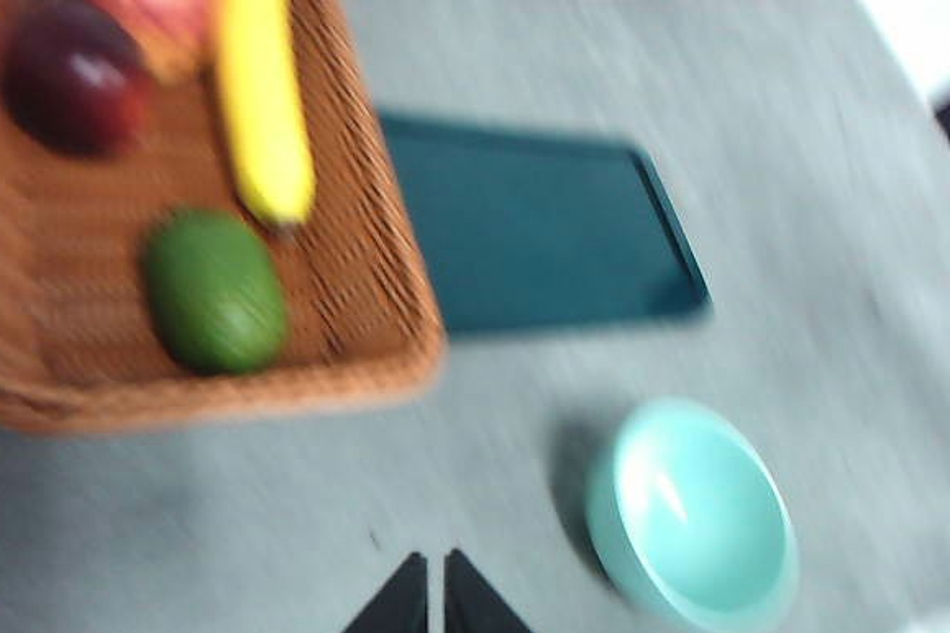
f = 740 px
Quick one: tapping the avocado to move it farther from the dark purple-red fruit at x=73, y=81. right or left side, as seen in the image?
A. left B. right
A

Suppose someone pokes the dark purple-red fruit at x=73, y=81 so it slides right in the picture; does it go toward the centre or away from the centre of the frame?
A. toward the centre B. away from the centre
A

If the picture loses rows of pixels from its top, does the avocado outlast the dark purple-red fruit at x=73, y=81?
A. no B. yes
B

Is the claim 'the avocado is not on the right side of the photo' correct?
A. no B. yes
B

